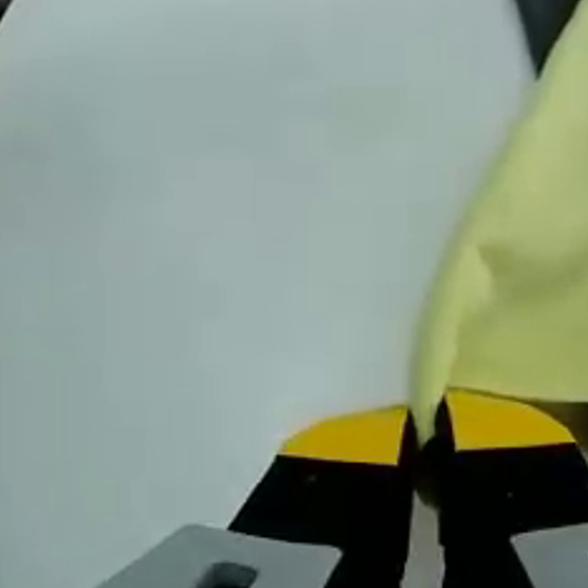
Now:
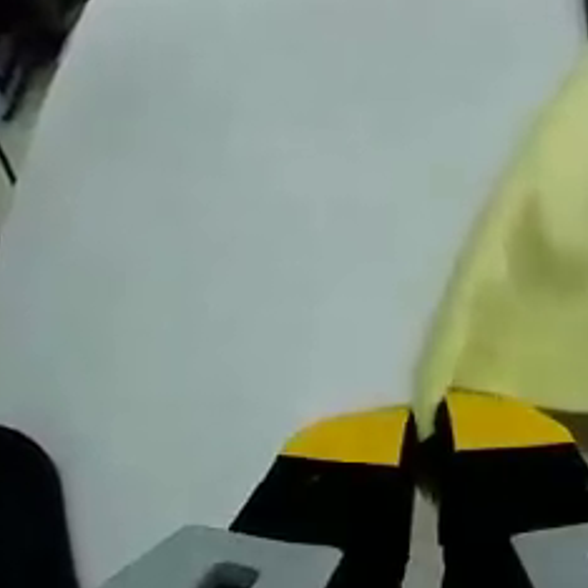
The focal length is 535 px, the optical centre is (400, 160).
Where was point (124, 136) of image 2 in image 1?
[4, 216]
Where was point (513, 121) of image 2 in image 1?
[398, 206]
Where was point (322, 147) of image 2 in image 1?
[196, 236]
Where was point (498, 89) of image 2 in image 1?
[383, 168]
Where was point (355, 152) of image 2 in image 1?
[230, 243]
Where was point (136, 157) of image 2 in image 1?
[15, 240]
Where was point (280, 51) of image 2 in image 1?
[158, 124]
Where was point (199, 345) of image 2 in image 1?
[82, 452]
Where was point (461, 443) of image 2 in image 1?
on the gripper
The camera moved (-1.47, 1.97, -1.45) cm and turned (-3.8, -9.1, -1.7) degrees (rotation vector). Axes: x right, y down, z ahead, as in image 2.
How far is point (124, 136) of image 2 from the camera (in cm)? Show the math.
Same point in image 1: (4, 216)
Lens distortion: too large to triangulate
Estimated depth ~ 24.9 cm
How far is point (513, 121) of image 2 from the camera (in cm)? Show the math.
Same point in image 1: (398, 206)
Lens distortion: small
Corrected for the turn = (398, 206) rotated by (3.8, 9.1, 1.7) degrees = (483, 172)
Parallax in y = 172 - 121 = 51 px
Pixels from centre = 172 - 160 = 12 px
Depth = (focal length * move down - pixels from centre * move ahead) / parallax = (535 * 1.97 - 12 * (-1.45)) / 51 = (1053.95 - (-17.4)) / 51 = 1071.35 / 51 = 21.0 cm
